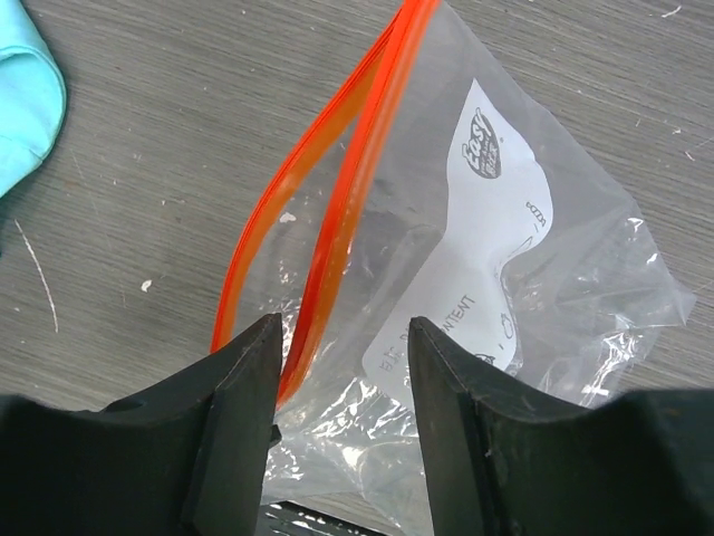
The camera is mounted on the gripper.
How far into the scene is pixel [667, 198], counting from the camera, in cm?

Close to 28.5 centimeters.

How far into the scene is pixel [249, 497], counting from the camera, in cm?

Close to 10.0 centimeters.

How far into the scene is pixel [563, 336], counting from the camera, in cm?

Close to 29.1 centimeters.

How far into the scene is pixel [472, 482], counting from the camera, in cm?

Close to 7.2 centimeters.

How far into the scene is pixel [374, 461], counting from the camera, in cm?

Close to 30.9 centimeters.

